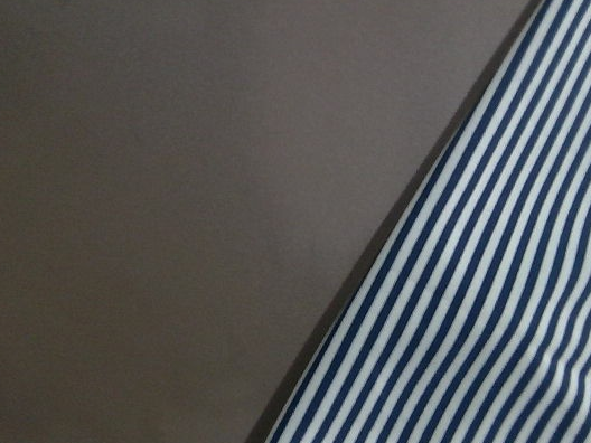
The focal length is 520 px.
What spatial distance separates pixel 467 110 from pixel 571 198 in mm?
47

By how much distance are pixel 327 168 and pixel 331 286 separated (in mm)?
40

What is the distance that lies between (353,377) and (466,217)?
2.57 inches

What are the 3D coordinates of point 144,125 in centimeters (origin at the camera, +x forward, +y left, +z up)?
(17.5, 5.0, 3.2)

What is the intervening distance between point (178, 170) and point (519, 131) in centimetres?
11.8

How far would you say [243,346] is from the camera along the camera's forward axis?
0.560 feet

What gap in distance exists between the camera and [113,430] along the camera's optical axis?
164 millimetres

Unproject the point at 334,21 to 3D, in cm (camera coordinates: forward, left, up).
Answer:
(18.4, -1.3, 7.0)

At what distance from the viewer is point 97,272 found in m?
0.169

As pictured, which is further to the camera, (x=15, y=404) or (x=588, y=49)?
(x=588, y=49)

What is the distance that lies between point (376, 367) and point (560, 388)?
60 millimetres

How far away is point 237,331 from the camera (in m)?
0.171

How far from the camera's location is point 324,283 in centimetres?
17.5

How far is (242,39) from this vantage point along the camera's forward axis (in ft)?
0.594

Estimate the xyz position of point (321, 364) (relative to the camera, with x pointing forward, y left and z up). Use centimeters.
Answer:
(16.9, -0.9, -4.7)

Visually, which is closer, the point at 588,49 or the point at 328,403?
the point at 328,403

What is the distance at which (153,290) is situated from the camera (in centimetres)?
17.0

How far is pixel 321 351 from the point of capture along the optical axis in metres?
0.171

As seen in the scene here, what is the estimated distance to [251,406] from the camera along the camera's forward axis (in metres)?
0.169

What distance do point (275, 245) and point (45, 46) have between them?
0.335ft
